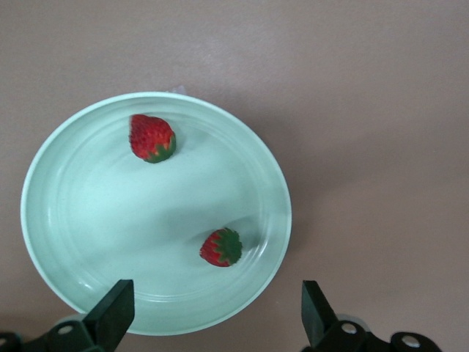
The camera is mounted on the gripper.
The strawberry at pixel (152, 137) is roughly 3 centimeters across.
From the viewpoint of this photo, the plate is 23 centimeters away.
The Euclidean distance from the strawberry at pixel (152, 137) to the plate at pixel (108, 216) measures 8 centimeters.
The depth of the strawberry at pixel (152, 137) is 20 centimeters.
